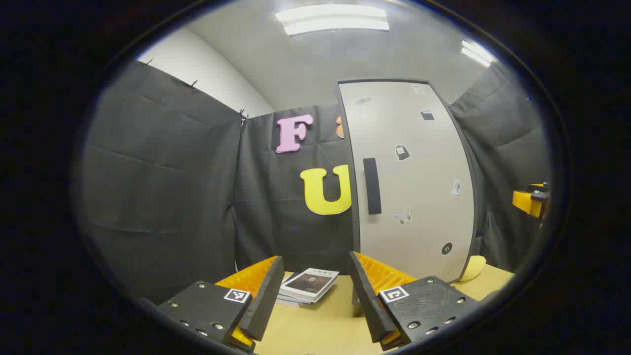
* **pixel (436, 189) camera range:** 31.0 centimeters.
* **pixel (229, 168) z distance from camera:** 103.4 centimeters.
* **pixel (380, 171) depth from viewpoint:** 37.3 centimeters.
* **sensor-to-pixel (255, 154) distance:** 110.5 centimeters.
* **extra camera distance pixel (306, 149) compared to pixel (204, 192):** 25.7 centimeters.
* **distance between pixel (255, 154) and pixel (306, 149):** 39.6 centimeters.
* **distance from pixel (321, 130) to pixel (229, 168):** 73.2 centimeters.
* **Euclidean distance pixel (204, 192) to pixel (436, 189):** 109.0 centimeters.
